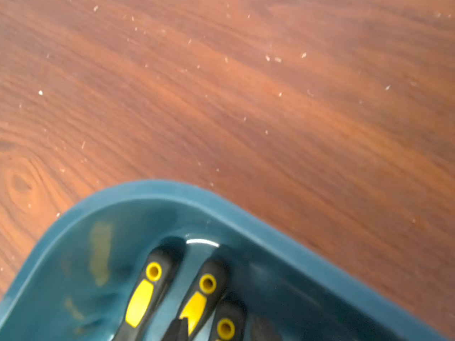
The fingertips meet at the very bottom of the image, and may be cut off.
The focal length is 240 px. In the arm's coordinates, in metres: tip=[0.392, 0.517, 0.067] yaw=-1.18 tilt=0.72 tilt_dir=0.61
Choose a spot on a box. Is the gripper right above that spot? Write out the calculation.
Box: pixel (64, 314)
Where the gripper would land: (215, 318)
Error right in the picture ≈ -0.067 m
Error up in the picture ≈ 0.003 m
Picture right, in the arm's axes = (cos(yaw), sin(yaw)) = (cos(-1.18), sin(-1.18)) = (0.381, -0.925)
Picture up, in the arm's axes = (-sin(yaw), cos(yaw)) = (0.925, 0.381)
Move = error right × picture right + error up × picture up = -0.067 × (0.381, -0.925) + 0.003 × (0.925, 0.381) = (-0.023, 0.063) m
Target = tip + move = (0.392, 0.517) + (-0.023, 0.063) = (0.369, 0.580) m
Length of the move = √((-0.023)² + 0.063²) = 0.067 m
Lined up (within 0.02 m)? 0.067 ≥ 0.02, so no
